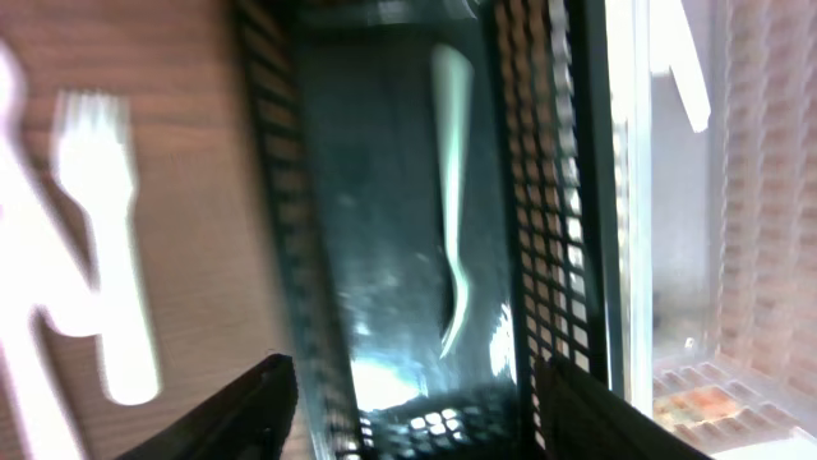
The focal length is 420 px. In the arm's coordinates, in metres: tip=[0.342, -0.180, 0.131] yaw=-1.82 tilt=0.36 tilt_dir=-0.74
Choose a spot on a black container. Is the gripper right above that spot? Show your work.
Black container: at (336, 55)
Where the gripper would land: (366, 259)
Gap right in the picture ~ -0.014 m
Gap up in the picture ~ 0.105 m
Picture right, in the arm's axes = (cos(yaw), sin(yaw)) = (cos(-1.82), sin(-1.82)) = (-0.247, -0.969)
Picture up, in the arm's axes = (-sin(yaw), cos(yaw)) = (0.969, -0.247)
Move = gap right * picture right + gap up * picture up = -0.014 * (-0.247, -0.969) + 0.105 * (0.969, -0.247) = (0.105, -0.012) m
New position = tip + move = (0.342, -0.180) + (0.105, -0.012) = (0.447, -0.192) m
Distance to move = sqrt(0.105**2 + (-0.012)**2) = 0.106 m
Lined up (within 0.02 m)? 0.106 >= 0.02, so no
